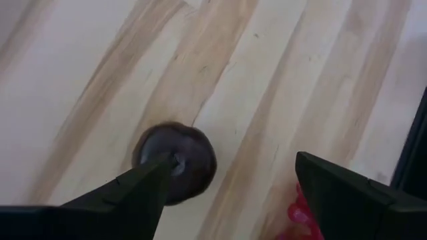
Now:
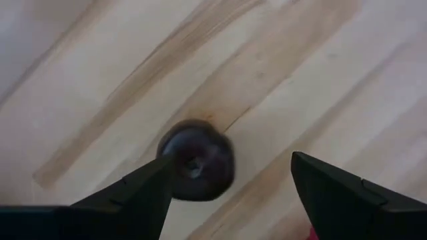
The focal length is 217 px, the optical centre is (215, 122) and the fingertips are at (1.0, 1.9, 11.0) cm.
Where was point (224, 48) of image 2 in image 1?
[163, 53]
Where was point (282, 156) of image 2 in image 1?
[247, 136]
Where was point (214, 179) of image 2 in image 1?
[198, 171]
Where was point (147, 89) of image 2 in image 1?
[100, 111]
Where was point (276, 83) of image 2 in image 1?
[220, 71]
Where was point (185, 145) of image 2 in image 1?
[161, 143]
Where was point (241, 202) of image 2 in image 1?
[229, 190]
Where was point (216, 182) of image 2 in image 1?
[201, 173]
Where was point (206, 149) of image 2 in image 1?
[182, 144]
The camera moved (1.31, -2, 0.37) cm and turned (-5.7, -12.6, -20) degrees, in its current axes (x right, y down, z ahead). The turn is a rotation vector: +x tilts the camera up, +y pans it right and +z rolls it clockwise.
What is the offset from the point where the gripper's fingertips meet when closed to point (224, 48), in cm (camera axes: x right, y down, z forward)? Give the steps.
In image 1: (163, 53)
Lens distortion: small
Corrected for the turn = (163, 53) rotated by (5.7, 12.6, 20) degrees = (241, 24)
Shift in y = 24 - 48 = -24 px
Pixels from centre = 24 - 122 = -98 px
Depth = (focal length * move down - pixels from centre * move ahead) / shift = (217 * (-2) - (-98) * 0.37) / (-24) = (-434 - (-36.26)) / (-24) = -397.74 / (-24) = 16.6 cm
Right of the camera = (x - centre x) * depth / focal length = (224 - 215) * 16.6 / 217 = 0.7 cm
Down from the camera = (y - centre y) * depth / focal length = (48 - 122) * 16.6 / 217 = -5.7 cm
Offset = (right, down, depth) - fingertips = (0.7, -5.7, 16.6) - (1.0, 1.9, 11.0) = (-0.3, -7.6, 5.6) cm
Would the fingertips close on that exact spot? no
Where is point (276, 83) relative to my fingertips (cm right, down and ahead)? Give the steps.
In image 1: (220, 71)
Lens distortion: small
Corrected for the turn = (220, 71) rotated by (5.7, 12.6, 20) degrees = (291, 59)
Shift in y = 59 - 83 = -24 px
Pixels from centre = 59 - 122 = -63 px
Depth = (focal length * move down - pixels from centre * move ahead) / shift = (217 * (-2) - (-63) * 0.37) / (-24) = (-434 - (-23.31)) / (-24) = -410.69 / (-24) = 17.1 cm
Right of the camera = (x - centre x) * depth / focal length = (276 - 215) * 17.1 / 217 = 4.8 cm
Down from the camera = (y - centre y) * depth / focal length = (83 - 122) * 17.1 / 217 = -3.1 cm
Offset = (right, down, depth) - fingertips = (4.8, -3.1, 17.1) - (1.0, 1.9, 11.0) = (3.8, -5.0, 6.1) cm
Would the fingertips close on that exact spot? no
